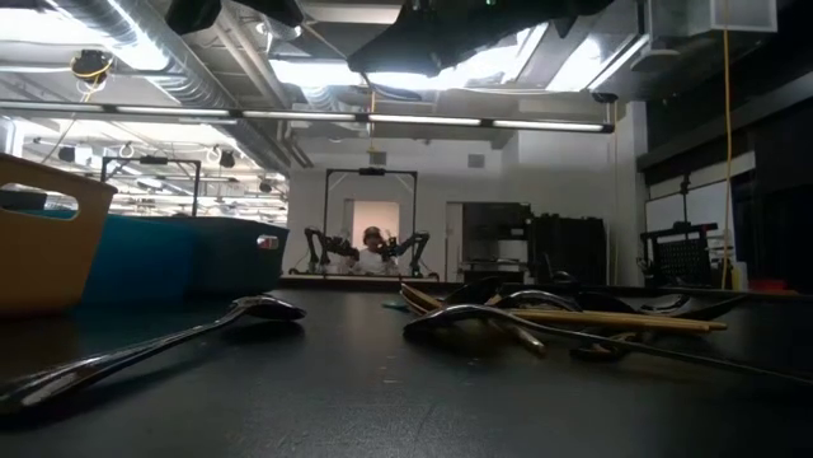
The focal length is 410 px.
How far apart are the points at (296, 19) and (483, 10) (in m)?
0.172
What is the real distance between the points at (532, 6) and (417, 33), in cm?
11.0
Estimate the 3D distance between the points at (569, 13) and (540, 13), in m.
0.026
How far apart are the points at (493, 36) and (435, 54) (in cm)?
6.2
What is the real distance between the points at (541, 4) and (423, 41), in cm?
11.5
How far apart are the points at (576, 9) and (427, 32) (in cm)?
13.7
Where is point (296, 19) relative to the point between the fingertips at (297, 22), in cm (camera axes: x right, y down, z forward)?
0.1, 0.1, -0.7
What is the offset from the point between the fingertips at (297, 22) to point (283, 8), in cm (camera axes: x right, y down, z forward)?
-0.9, -0.6, -1.4
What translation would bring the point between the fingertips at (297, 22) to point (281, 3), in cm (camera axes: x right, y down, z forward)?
-1.0, -0.9, -1.7
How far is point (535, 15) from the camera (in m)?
0.384
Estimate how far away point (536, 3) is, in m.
0.374
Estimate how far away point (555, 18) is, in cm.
40.1
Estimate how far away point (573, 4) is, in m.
0.374
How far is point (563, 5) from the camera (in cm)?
38.0
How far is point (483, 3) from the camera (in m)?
0.368
